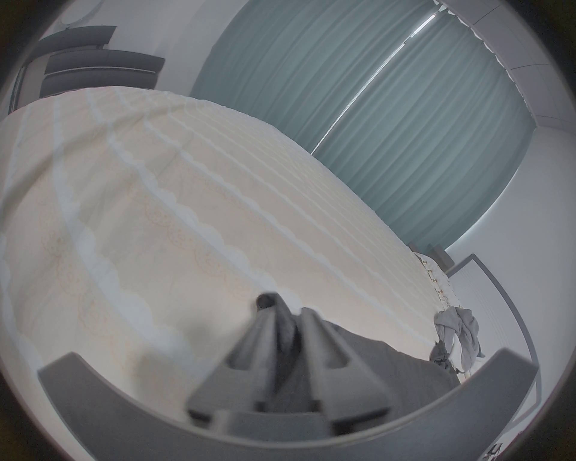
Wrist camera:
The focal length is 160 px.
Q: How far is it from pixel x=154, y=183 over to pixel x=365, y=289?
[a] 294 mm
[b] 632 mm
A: a
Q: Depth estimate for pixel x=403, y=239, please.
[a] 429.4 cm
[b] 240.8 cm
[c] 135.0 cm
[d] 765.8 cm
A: c
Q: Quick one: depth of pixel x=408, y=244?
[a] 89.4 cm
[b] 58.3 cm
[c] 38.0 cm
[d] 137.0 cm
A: d
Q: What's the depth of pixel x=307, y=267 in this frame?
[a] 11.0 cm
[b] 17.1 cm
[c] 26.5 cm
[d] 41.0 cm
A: b
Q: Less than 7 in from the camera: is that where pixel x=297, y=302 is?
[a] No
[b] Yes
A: b
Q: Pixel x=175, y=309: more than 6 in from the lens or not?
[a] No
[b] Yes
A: a
